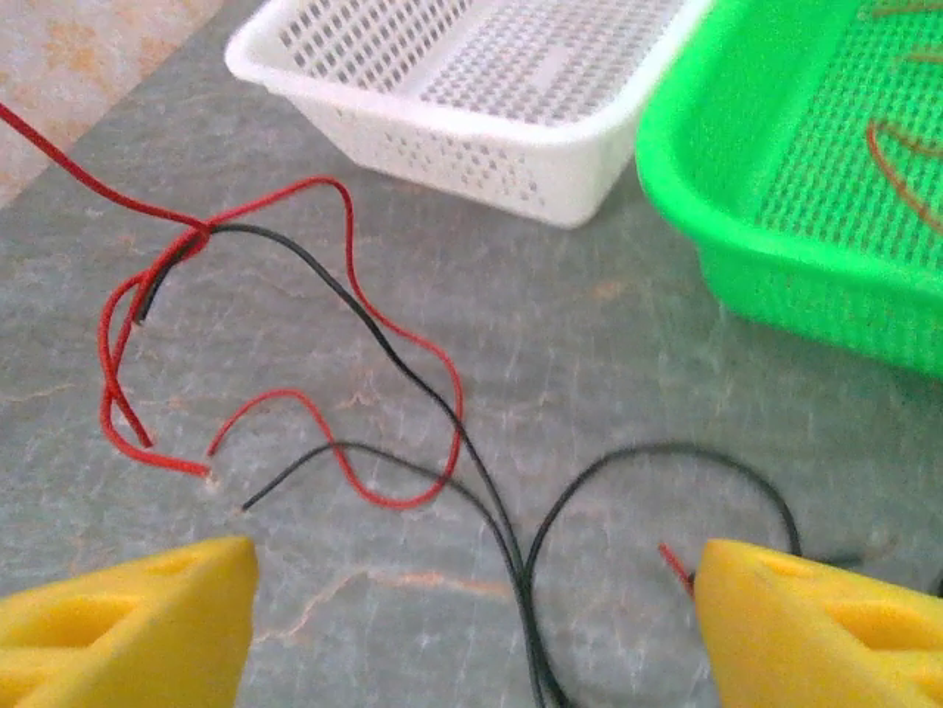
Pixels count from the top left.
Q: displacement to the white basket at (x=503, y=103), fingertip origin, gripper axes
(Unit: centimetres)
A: 1.8 centimeters right / 5.0 centimeters up / 38.5 centimeters forward
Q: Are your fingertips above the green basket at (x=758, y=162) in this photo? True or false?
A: false
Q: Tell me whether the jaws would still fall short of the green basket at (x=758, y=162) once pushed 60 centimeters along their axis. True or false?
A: false
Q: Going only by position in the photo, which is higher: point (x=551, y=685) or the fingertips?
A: the fingertips
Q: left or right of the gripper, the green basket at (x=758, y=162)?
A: right
